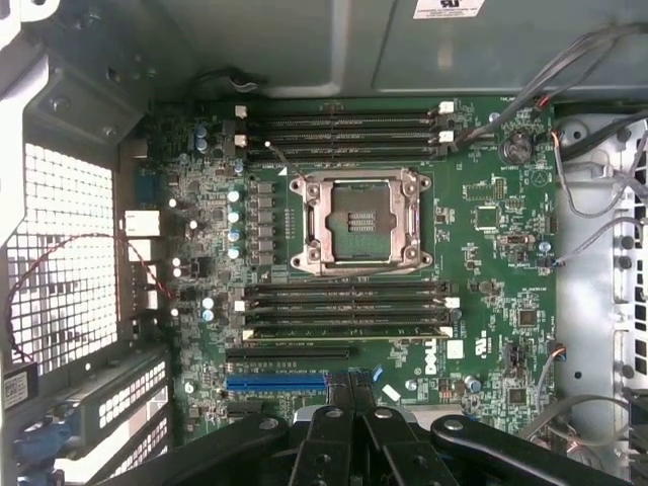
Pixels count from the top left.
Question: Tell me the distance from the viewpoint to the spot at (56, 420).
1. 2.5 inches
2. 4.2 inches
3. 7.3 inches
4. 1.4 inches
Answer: 3

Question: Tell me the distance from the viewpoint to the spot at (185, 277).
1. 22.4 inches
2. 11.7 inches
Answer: 2

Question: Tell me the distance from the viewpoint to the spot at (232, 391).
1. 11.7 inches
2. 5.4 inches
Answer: 1

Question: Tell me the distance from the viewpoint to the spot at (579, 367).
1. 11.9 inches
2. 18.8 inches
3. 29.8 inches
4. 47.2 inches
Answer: 1

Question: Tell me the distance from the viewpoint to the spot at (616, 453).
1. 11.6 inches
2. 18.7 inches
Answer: 1

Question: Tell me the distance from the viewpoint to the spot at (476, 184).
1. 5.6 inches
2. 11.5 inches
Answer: 2

